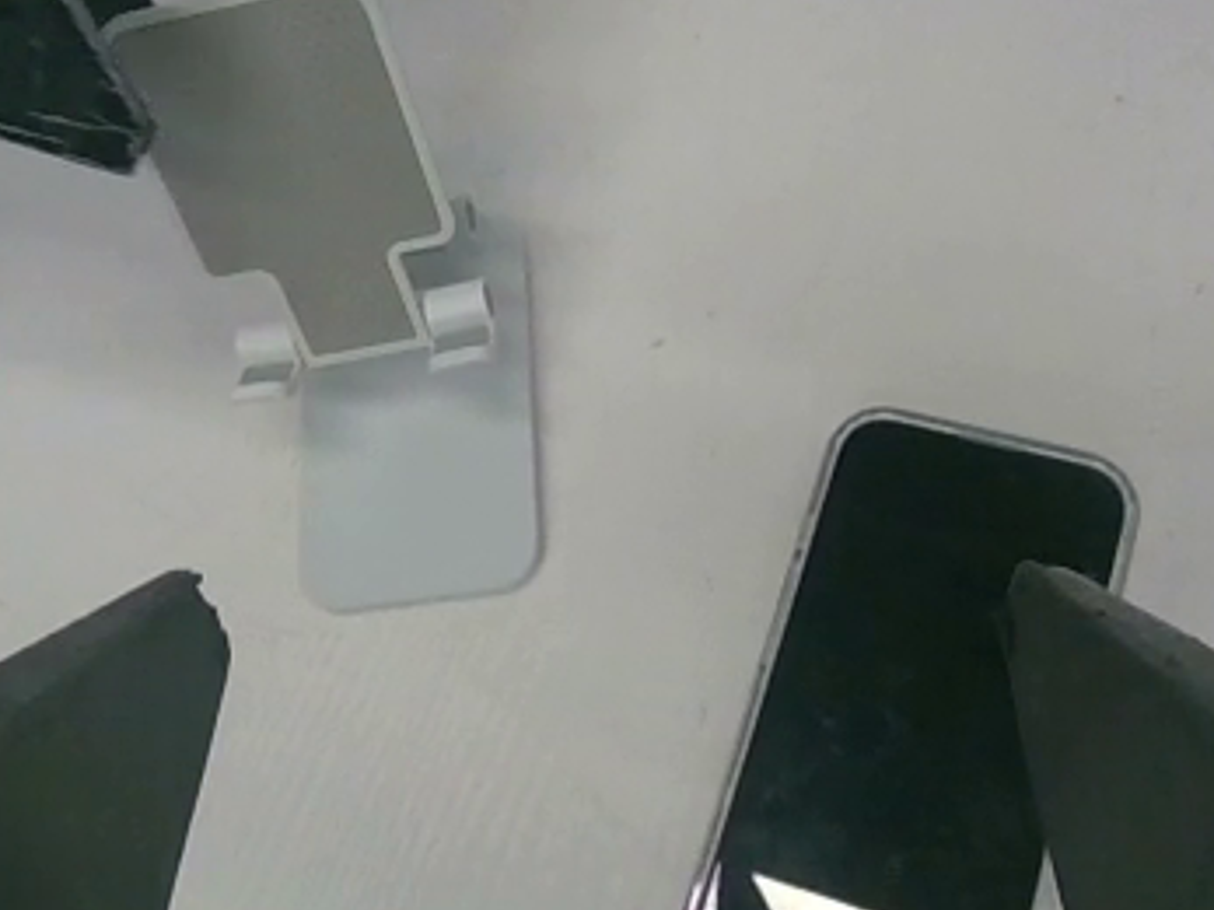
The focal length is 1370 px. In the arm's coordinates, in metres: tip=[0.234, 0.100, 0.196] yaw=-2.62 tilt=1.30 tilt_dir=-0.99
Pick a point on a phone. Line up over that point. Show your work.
Phone: at (869, 894)
Spot straight below the gripper: (787, 823)
Gap right in the picture ≈ 0.017 m
Gap up in the picture ≈ -0.016 m
Picture right, in the arm's axes = (cos(yaw), sin(yaw)) = (cos(-2.62), sin(-2.62)) = (-0.867, -0.498)
Picture up, in the arm's axes = (-sin(yaw), cos(yaw)) = (0.498, -0.867)
Move = gap right × picture right + gap up × picture up = 0.017 × (-0.867, -0.498) + (-0.016) × (0.498, -0.867) = (-0.023, 0.005) m
Goal = tip + move = (0.234, 0.100) + (-0.023, 0.005) = (0.211, 0.105) m
Distance to move = √((-0.023)² + 0.005²) = 0.024 m
Lined up already (within 0.02 m)? 0.024 ≥ 0.02, so no
